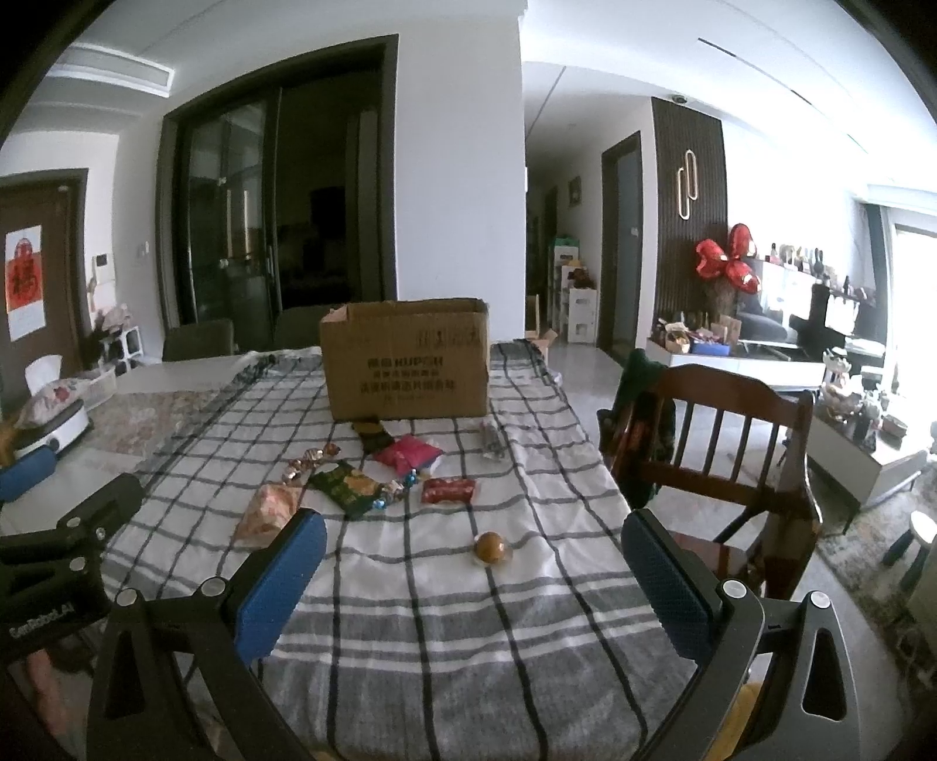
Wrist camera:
1. Teleop here, how wide is the box so I can set the jaws?
Options: 23 centimetres | 13 centimetres
23 centimetres
2. Where along the depth axis is the wooden chair, counting from the camera?
Options: 30 centimetres | 18 centimetres | 49 centimetres | 80 centimetres
49 centimetres
3. What distance separates the wooden chair @ x=727, y=388 from the silver wrapped stick @ x=492, y=439?
Options: 40 centimetres | 24 centimetres
40 centimetres
